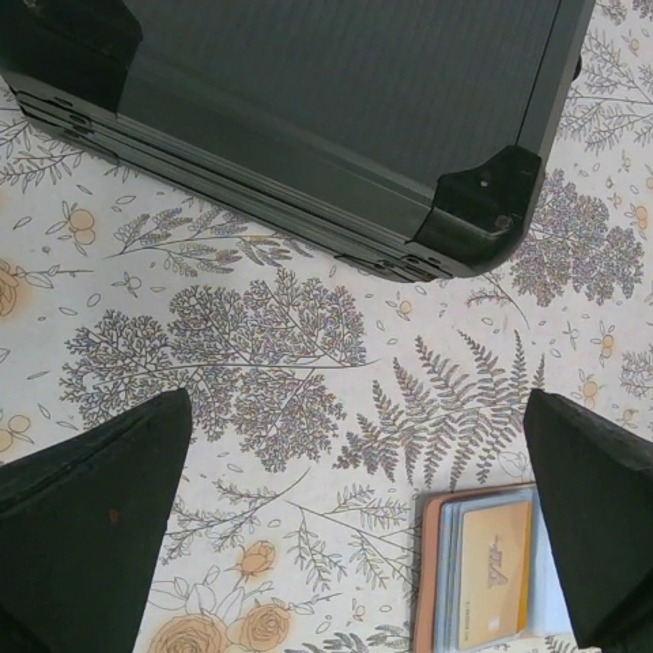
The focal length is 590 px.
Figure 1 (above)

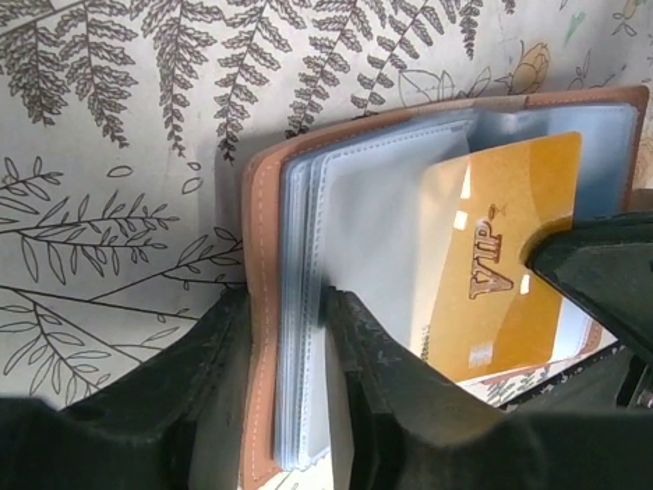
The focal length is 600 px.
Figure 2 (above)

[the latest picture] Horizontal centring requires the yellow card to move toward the left.
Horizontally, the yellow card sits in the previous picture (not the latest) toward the right.
